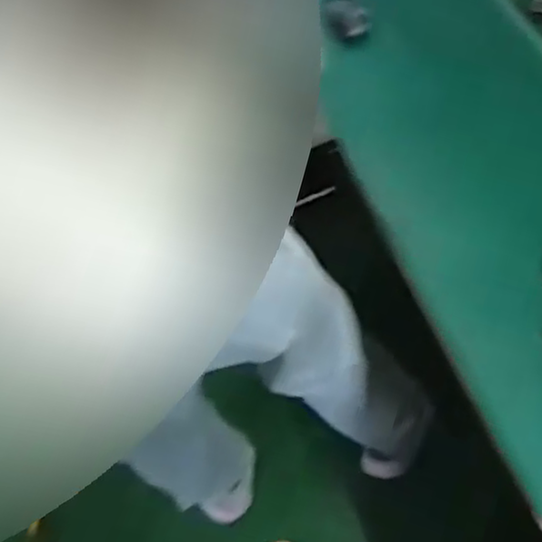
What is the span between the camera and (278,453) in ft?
4.919

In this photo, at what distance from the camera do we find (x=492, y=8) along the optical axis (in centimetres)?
92.1

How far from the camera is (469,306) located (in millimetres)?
903

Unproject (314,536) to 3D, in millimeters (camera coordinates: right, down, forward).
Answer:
(105, 552, 1546)

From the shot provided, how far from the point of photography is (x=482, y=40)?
3.018ft

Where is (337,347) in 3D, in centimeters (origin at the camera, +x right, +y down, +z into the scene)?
(10.2, 10.9, 101.2)

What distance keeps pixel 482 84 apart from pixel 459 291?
297 millimetres

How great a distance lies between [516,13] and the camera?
0.902 meters

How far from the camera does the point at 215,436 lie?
139.1cm

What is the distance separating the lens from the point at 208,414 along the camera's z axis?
1364 mm

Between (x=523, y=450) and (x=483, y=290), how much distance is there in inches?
8.14

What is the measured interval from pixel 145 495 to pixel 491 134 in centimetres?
102.4

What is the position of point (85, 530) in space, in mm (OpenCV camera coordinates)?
(-334, 476, 1459)

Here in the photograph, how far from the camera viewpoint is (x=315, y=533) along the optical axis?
1545 mm

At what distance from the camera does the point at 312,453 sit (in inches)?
60.21

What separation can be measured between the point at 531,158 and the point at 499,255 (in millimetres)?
141

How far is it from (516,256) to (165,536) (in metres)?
0.971
